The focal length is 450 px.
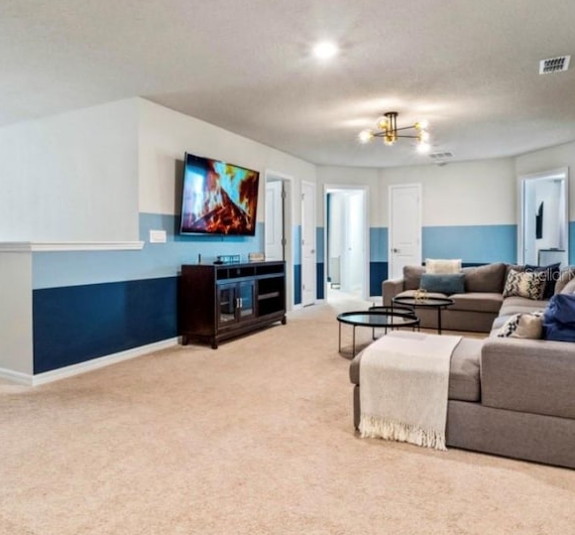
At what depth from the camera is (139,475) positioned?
2.11 metres

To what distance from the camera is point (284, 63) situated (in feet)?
11.8

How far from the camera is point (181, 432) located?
261 cm

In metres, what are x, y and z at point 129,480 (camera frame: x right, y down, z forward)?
(-0.73, 0.98, 2.06)

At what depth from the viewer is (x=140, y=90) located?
4234 millimetres

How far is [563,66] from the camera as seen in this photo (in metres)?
3.71

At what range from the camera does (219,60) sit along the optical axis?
3535 millimetres

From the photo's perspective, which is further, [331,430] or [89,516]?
[331,430]

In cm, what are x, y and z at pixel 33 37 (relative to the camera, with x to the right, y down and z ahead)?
(-178, -161, 317)

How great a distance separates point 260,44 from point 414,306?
3.01 metres

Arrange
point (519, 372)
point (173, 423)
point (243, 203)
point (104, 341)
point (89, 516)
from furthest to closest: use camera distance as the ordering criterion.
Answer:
point (243, 203) → point (104, 341) → point (173, 423) → point (519, 372) → point (89, 516)

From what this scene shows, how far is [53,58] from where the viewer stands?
11.6 feet

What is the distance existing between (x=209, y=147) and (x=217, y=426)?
3.64m

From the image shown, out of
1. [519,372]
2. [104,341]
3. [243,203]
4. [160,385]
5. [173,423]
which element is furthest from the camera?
[243,203]

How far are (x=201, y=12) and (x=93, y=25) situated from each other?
76 centimetres

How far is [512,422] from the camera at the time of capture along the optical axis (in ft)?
7.36

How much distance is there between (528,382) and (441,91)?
3.08 meters

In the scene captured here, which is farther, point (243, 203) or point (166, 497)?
point (243, 203)

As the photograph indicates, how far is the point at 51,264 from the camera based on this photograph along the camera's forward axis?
12.0 feet

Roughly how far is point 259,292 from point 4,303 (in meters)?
2.77

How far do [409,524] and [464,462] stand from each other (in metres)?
0.65

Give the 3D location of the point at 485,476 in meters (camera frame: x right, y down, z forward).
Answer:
(0.92, 0.97, 2.10)

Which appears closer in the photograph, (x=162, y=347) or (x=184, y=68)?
(x=184, y=68)
